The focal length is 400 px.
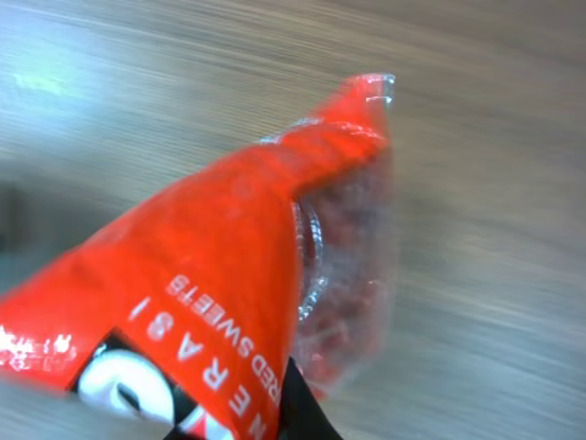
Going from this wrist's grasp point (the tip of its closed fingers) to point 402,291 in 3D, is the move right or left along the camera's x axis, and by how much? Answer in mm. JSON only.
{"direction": "right", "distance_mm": 71}

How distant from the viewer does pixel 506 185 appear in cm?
23.7

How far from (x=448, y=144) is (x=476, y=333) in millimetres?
108

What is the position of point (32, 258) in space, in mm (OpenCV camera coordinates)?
(-159, 24, 227)

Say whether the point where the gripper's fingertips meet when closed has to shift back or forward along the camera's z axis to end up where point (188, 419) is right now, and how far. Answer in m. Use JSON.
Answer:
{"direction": "back", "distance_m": 0.036}

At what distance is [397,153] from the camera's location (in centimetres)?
23.6

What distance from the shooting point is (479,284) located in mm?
235

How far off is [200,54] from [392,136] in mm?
124

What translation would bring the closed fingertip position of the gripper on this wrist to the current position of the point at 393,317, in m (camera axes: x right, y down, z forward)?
(0.066, 0.021, 0.139)

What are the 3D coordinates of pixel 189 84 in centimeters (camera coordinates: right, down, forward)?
(-6.2, -8.1, 23.3)

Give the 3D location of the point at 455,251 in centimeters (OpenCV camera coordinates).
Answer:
(9.2, 1.8, 23.5)

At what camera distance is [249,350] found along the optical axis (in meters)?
0.071

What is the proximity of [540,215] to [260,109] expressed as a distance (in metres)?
0.171

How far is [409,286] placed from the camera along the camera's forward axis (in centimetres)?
23.4

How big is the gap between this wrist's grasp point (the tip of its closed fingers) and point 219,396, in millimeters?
32

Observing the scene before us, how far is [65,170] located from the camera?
229mm

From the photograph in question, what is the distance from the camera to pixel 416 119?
23.7cm

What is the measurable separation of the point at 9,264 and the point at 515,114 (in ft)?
1.030

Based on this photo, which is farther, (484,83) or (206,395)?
(484,83)

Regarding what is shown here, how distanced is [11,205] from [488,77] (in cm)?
29.5

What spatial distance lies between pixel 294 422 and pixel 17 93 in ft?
0.866

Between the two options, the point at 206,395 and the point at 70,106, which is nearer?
the point at 206,395

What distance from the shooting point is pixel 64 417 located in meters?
0.225

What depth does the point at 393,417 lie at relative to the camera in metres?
0.232
